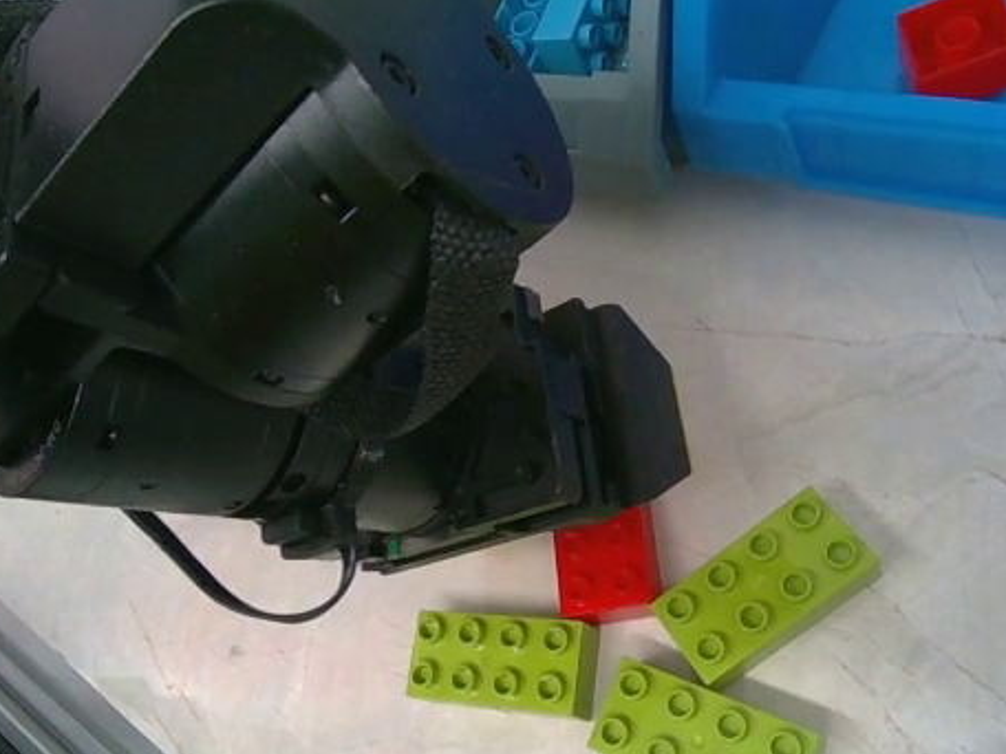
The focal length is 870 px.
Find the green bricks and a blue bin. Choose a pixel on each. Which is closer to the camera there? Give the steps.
Green bricks: pixel (504, 662), depth ~ 29.6 cm
Blue bin: pixel (876, 139), depth ~ 26.4 cm
Comparison: 26.4 < 29.6
Closer: blue bin
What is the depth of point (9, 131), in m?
0.131
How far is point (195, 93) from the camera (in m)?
0.108
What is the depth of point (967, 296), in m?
0.286
